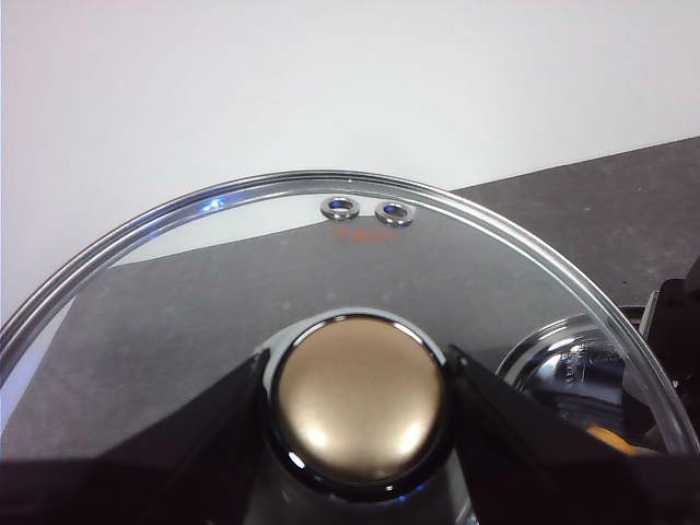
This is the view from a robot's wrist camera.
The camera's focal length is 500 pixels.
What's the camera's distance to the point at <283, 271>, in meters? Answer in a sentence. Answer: Looking through the camera, the point at <283, 271> is about 0.787 meters away.
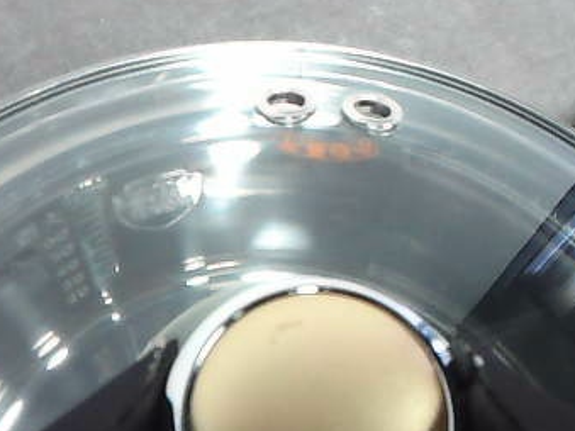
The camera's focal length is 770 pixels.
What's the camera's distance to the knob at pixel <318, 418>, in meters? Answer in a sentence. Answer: Looking through the camera, the knob at pixel <318, 418> is about 0.106 meters away.
